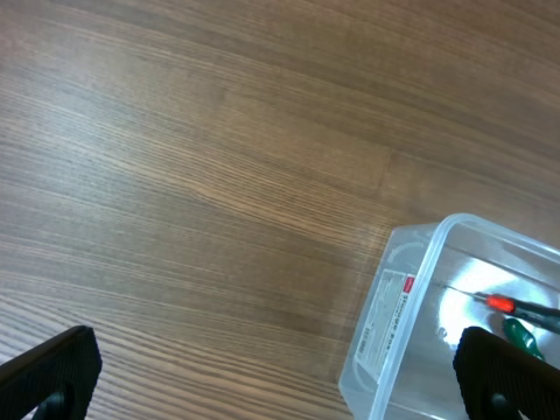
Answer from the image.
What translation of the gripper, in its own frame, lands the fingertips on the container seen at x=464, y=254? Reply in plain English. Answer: Move the gripper 17.8 centimetres to the right, 12.5 centimetres down and 23.9 centimetres forward.
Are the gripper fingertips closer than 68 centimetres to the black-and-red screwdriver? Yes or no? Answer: Yes
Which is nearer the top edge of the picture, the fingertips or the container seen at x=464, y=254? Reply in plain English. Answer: The container seen at x=464, y=254 is nearer the top of the picture than the fingertips.
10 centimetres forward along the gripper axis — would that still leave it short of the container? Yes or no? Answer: Yes
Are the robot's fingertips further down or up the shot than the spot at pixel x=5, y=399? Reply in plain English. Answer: In the shot, the robot's fingertips appear further up.
